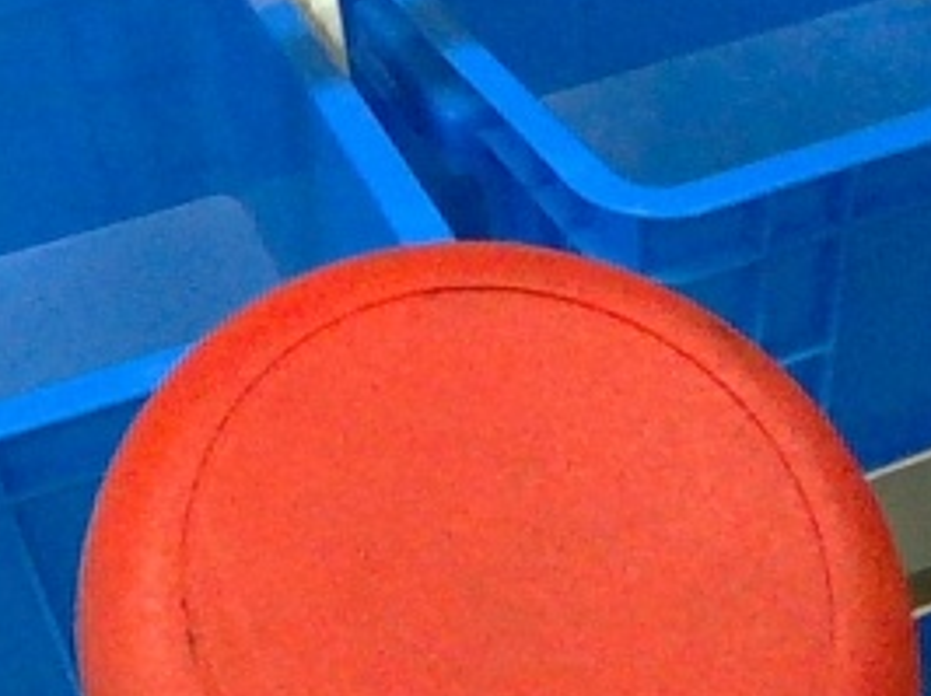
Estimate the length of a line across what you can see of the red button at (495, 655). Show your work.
True size ≈ 3.8 cm
Endpoints: (78, 655), (918, 655)
Apparent size = 918 - 78 = 840 px
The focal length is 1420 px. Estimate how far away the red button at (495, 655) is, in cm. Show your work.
Depth = focal length × true size / apparent size = 1420 × 3.8 / 840 = 6.4 cm
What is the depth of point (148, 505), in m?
0.07
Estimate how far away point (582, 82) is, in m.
0.75
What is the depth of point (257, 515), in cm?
6.4
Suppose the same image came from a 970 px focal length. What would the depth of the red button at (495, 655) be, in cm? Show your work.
Depth = focal length × true size / apparent size = 970 × 3.8 / 840 = 4.4 cm
